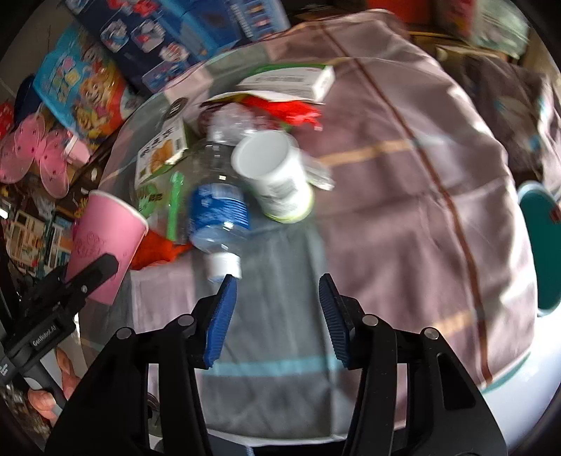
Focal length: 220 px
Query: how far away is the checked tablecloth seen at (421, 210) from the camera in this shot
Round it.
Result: 18 centimetres
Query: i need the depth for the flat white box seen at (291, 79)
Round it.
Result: 28 centimetres
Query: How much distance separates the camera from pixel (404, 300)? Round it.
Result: 16 centimetres
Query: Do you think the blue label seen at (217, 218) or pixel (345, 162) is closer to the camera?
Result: the blue label seen at (217, 218)
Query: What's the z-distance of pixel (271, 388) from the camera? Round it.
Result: 17 centimetres
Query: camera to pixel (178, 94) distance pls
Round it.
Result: 44 centimetres
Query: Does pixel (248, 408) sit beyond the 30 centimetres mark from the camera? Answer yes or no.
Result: no
